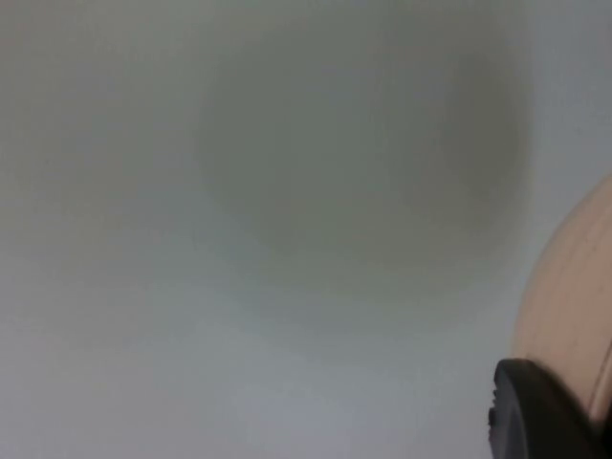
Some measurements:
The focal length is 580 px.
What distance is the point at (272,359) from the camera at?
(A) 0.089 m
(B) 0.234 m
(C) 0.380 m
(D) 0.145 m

(B) 0.234 m

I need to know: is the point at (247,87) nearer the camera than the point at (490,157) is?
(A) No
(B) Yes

(B) Yes

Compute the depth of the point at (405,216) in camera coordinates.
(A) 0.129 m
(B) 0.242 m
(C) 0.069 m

(B) 0.242 m

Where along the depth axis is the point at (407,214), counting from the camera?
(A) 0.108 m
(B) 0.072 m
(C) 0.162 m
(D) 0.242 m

(D) 0.242 m

